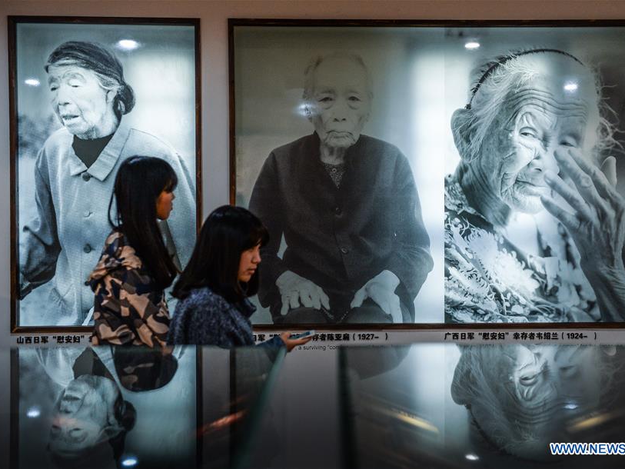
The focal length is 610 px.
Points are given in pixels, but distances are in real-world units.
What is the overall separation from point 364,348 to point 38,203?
2477mm

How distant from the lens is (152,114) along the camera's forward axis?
10.8ft

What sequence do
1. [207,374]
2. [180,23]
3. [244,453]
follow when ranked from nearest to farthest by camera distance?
[244,453]
[207,374]
[180,23]

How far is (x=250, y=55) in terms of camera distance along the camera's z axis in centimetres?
329

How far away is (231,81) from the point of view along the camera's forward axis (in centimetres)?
327

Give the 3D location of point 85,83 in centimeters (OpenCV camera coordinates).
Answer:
(-121, -81, 328)

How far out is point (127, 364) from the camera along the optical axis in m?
1.12

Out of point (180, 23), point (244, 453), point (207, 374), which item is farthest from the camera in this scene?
point (180, 23)

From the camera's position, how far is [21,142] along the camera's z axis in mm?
3267

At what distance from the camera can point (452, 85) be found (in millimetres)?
3324

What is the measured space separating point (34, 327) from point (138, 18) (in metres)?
1.74

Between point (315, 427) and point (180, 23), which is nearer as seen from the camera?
point (315, 427)

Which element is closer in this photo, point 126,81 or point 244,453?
point 244,453

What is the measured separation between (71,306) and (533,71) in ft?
9.26

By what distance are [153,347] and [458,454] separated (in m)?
0.85

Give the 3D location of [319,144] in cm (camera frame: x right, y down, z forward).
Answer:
(4, -49, 332)

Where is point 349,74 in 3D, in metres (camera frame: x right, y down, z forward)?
(0.20, -0.87, 3.30)

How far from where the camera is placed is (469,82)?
10.9 feet

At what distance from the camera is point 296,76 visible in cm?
330

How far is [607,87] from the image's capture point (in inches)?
130

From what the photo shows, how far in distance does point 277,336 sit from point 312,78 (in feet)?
6.29

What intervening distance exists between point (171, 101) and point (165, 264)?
5.66 feet

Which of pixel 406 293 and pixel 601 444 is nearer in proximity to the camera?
pixel 601 444
